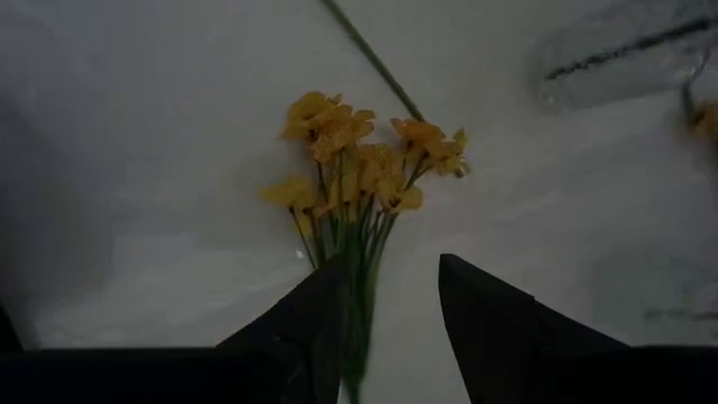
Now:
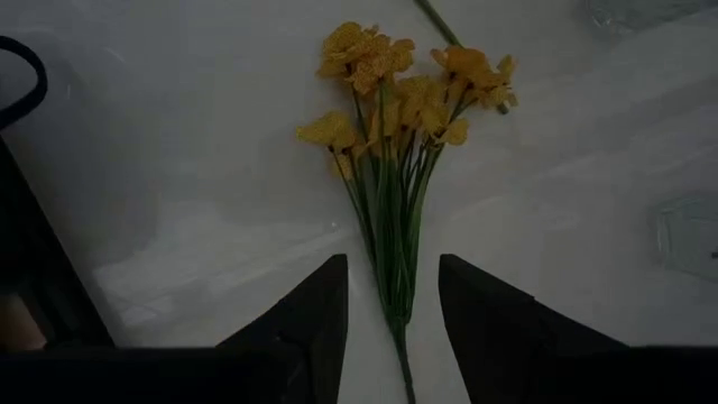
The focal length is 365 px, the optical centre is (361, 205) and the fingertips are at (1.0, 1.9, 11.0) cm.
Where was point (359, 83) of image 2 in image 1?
[319, 153]
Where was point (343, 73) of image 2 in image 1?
[307, 137]
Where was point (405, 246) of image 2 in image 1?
[361, 305]
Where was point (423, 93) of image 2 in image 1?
[382, 161]
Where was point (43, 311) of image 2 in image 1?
out of view
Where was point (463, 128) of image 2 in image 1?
[418, 197]
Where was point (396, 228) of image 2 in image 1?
[353, 286]
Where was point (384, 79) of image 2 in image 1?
[344, 149]
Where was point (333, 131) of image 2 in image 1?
[294, 194]
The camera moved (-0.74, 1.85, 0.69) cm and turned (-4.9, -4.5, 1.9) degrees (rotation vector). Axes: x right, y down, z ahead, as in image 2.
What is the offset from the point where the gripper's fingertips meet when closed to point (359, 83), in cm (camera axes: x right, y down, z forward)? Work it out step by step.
Match in image 1: (319, 153)
Lens distortion: small
Without the rotation = (319, 153) rotated by (4.9, 4.5, -1.9) degrees = (345, 122)
Parallax in y = 122 - 83 = 39 px
Pixels from centre = 122 - 205 = -83 px
Depth = (focal length · move down - pixels from centre · move ahead) / parallax = (365 · 1.85 - (-83) · 0.69) / 39 = (675.25 - (-57.27)) / 39 = 732.52 / 39 = 18.8 cm
Right of the camera = (x - centre x) · depth / focal length = (359 - 361) · 18.8 / 365 = -0.1 cm
Down from the camera = (y - centre y) · depth / focal length = (83 - 205) · 18.8 / 365 = -6.3 cm
From the fingertips = (right, down, depth) - fingertips = (-0.1, -6.3, 18.8) - (1.0, 1.9, 11.0) = (-1.1, -8.2, 7.8) cm
Between the fingers? no
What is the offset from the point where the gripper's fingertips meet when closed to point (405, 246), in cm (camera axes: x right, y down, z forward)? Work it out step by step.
Match in image 1: (361, 305)
Lens distortion: small
Without the rotation = (361, 305) rotated by (4.9, 4.5, -1.9) degrees = (392, 272)
Parallax in y = 272 - 246 = 26 px
Pixels from centre = 272 - 205 = 67 px
Depth = (focal length · move down - pixels from centre · move ahead) / parallax = (365 · 1.85 - 67 · 0.69) / 26 = (675.25 - 46.23) / 26 = 629.02 / 26 = 24.2 cm
Right of the camera = (x - centre x) · depth / focal length = (405 - 361) · 24.2 / 365 = 2.9 cm
Down from the camera = (y - centre y) · depth / focal length = (246 - 205) · 24.2 / 365 = 2.7 cm
From the fingertips = (right, down, depth) - fingertips = (2.9, 2.7, 24.2) - (1.0, 1.9, 11.0) = (1.9, 0.8, 13.2) cm
Between the fingers? no
